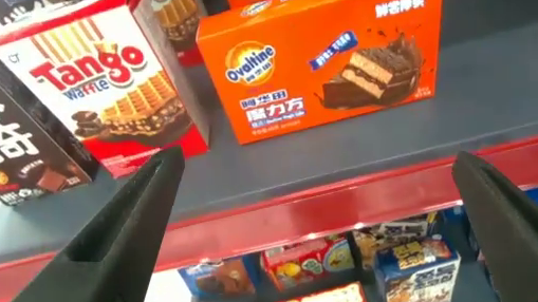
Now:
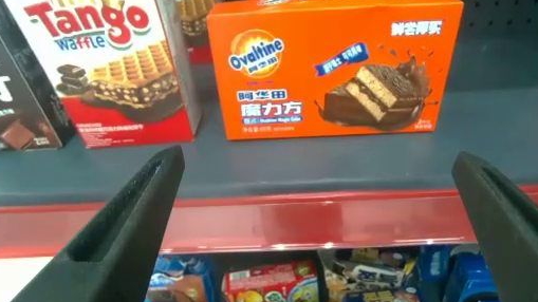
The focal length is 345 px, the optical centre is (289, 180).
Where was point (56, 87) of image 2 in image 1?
[74, 132]
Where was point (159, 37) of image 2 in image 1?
[156, 68]
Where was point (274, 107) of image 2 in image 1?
[277, 107]
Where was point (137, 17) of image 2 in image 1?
[132, 55]
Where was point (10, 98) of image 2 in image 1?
[36, 151]
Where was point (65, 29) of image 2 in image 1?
[69, 81]
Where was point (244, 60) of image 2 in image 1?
[240, 72]
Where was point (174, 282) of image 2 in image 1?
[217, 268]
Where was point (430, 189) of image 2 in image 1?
[439, 159]
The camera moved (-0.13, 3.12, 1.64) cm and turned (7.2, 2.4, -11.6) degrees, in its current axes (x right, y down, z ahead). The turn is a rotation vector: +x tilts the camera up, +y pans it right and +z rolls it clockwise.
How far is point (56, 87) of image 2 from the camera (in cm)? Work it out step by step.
Match in image 1: (74, 132)
Lens distortion: small
Corrected for the turn = (74, 132) rotated by (-7.2, -2.4, 11.6) degrees = (67, 131)
Parallax in y = 131 - 87 = 44 px
Pixels from centre = 131 - 180 = -49 px
Depth = (focal length * move down - pixels from centre * move ahead) / parallax = (345 * 3.12 - (-49) * 1.64) / 44 = (1076.4 - (-80.36)) / 44 = 1156.76 / 44 = 26.3 cm
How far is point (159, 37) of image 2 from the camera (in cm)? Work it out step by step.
Match in image 1: (156, 68)
Lens distortion: small
Corrected for the turn = (156, 68) rotated by (-7.2, -2.4, 11.6) degrees = (165, 88)
Parallax in y = 88 - 37 = 51 px
Pixels from centre = 88 - 180 = -92 px
Depth = (focal length * move down - pixels from centre * move ahead) / parallax = (345 * 3.12 - (-92) * 1.64) / 51 = (1076.4 - (-150.88)) / 51 = 1227.28 / 51 = 24.1 cm
